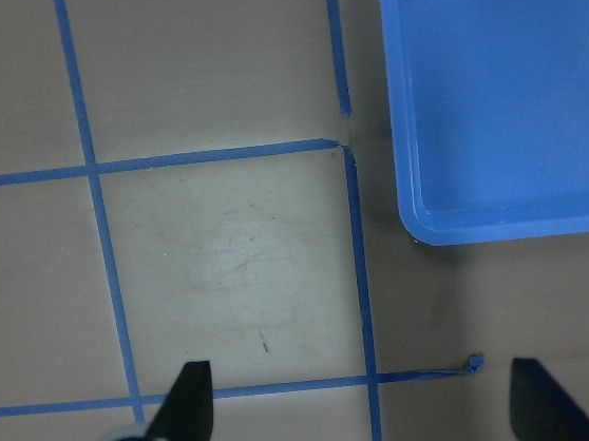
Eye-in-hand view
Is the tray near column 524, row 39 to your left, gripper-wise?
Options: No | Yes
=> No
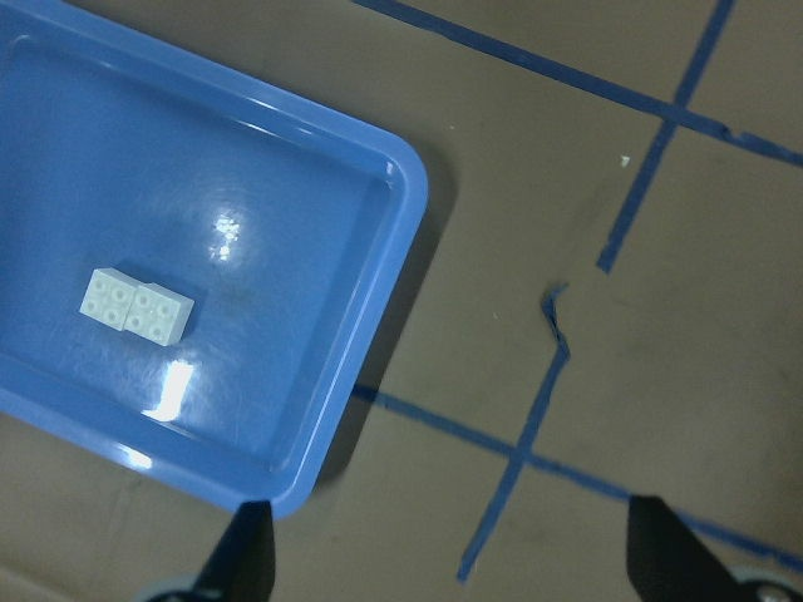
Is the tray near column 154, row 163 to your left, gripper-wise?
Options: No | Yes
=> Yes
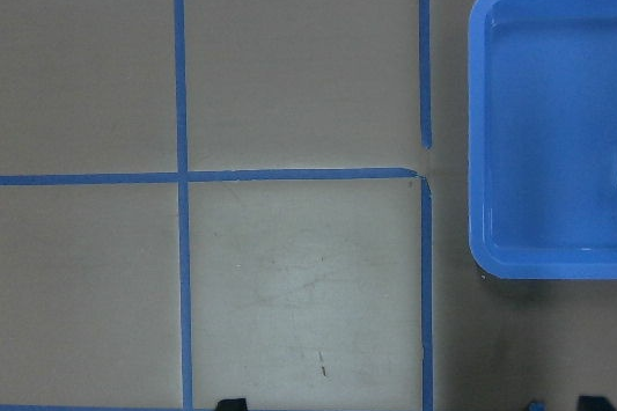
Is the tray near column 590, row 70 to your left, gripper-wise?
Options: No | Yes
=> No
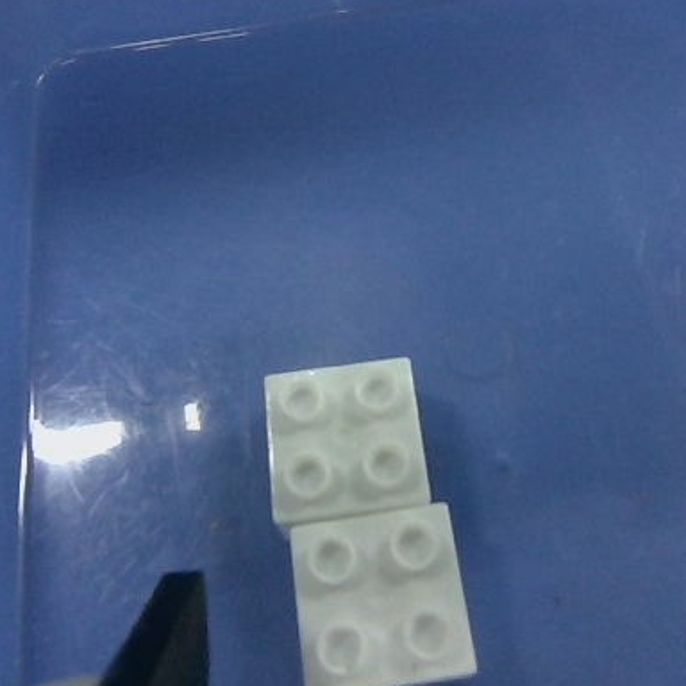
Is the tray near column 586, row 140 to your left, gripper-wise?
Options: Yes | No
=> No
